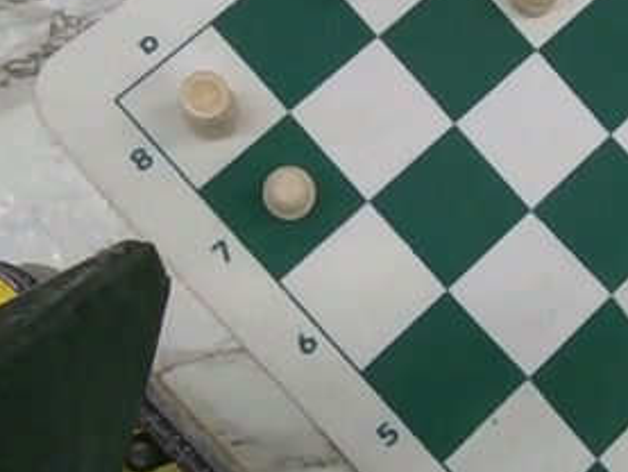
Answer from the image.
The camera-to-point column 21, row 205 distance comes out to 0.309 meters.
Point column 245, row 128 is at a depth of 0.310 meters.
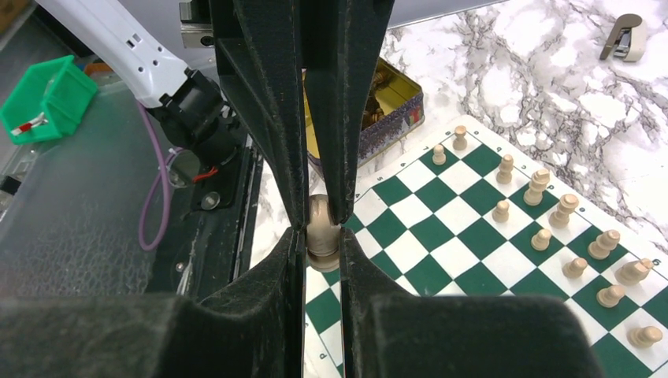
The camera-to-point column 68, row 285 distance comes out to 0.496 meters.
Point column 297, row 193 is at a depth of 0.123 meters.
